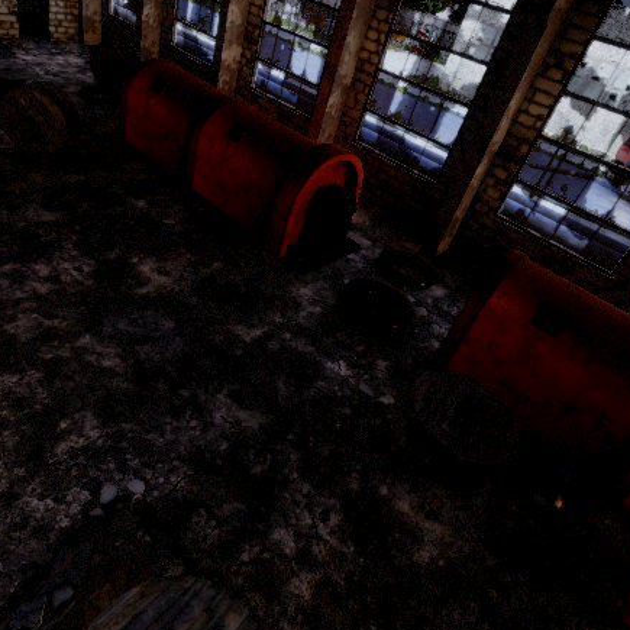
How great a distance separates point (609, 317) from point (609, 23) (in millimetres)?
28903

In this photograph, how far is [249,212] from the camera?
10.1 m

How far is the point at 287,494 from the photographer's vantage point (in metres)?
6.03

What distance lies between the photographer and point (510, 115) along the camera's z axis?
998 centimetres

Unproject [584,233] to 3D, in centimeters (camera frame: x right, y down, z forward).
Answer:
(809, -251, 1408)

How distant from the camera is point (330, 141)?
1335 centimetres

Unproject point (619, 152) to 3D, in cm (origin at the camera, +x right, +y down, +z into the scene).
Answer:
(1497, -810, 2271)

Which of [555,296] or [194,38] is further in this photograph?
[194,38]

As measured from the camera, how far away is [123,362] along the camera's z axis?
675 centimetres

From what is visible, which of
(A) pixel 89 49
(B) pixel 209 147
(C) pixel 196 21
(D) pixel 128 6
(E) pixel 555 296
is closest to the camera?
(E) pixel 555 296

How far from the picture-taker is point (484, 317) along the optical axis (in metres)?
7.55

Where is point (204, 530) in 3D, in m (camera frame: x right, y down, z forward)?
(-1.22, 2.33, 5.32)

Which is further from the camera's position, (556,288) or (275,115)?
(275,115)

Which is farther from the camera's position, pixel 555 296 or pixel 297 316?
pixel 297 316

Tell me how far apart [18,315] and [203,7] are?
1632 inches

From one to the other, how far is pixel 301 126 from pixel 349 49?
296 cm

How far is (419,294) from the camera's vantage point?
10514 mm

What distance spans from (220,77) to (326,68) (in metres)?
4.46

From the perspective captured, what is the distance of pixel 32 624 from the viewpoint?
4.22 meters

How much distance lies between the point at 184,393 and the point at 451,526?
3.92 meters

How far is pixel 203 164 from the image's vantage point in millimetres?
10473

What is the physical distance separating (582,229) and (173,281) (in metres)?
12.3

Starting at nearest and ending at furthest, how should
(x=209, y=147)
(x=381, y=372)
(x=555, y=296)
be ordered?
(x=555, y=296), (x=381, y=372), (x=209, y=147)
